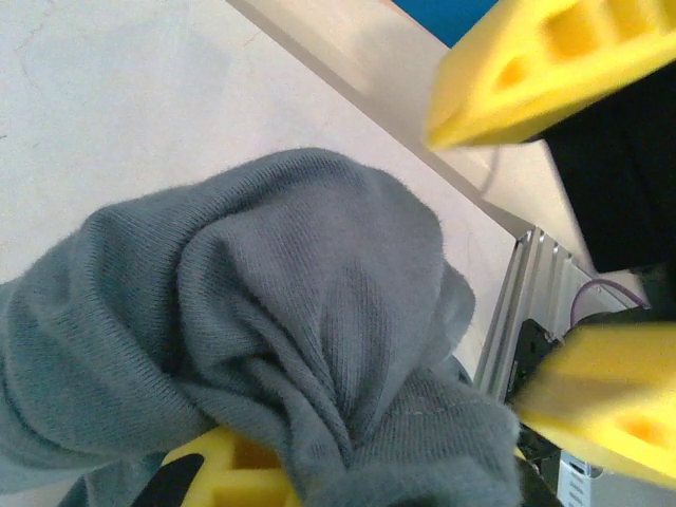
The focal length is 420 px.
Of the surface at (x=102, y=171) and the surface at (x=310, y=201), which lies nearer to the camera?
The surface at (x=310, y=201).

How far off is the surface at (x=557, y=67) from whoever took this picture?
7.7 centimeters.

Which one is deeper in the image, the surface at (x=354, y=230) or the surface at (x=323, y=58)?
The surface at (x=323, y=58).

